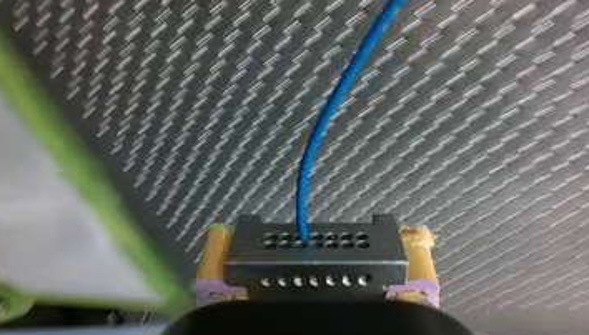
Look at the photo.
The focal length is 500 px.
The distance between the camera and pixel 75,262 comes out to 23.2 inches.
In terms of distance to the camera, between pixel 578,324 and pixel 528,120 the larger belongs to pixel 578,324.
Between pixel 453,90 and pixel 150,119, the greater distance from the camera belongs to pixel 150,119.
The camera sees pixel 49,84 at a depth of 15.2 inches.
Between pixel 49,84 and pixel 150,119, the distance is 3.1 inches.
